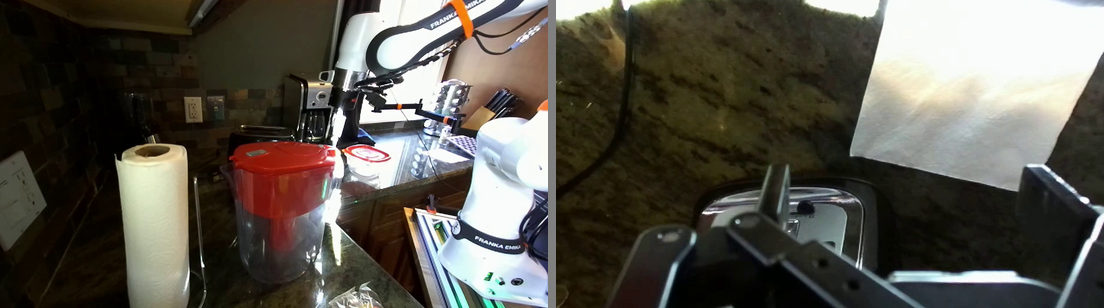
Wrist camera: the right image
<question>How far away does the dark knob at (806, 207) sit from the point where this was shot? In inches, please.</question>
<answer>Approximately 13 in</answer>
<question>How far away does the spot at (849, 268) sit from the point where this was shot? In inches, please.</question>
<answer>Approximately 4 in</answer>
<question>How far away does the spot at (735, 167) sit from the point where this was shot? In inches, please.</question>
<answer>Approximately 15 in</answer>
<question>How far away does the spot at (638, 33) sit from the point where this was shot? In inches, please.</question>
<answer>Approximately 13 in</answer>
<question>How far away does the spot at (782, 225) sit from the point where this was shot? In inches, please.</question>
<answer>Approximately 5 in</answer>
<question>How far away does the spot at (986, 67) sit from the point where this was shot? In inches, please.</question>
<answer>Approximately 13 in</answer>
